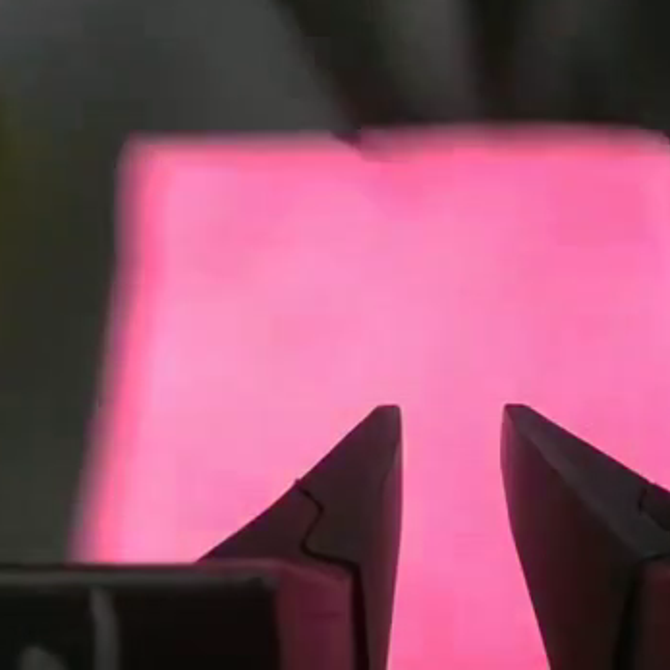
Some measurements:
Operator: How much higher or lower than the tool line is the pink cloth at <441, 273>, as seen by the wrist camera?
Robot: 0.3 inches up
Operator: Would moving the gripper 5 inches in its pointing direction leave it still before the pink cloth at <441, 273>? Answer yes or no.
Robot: No
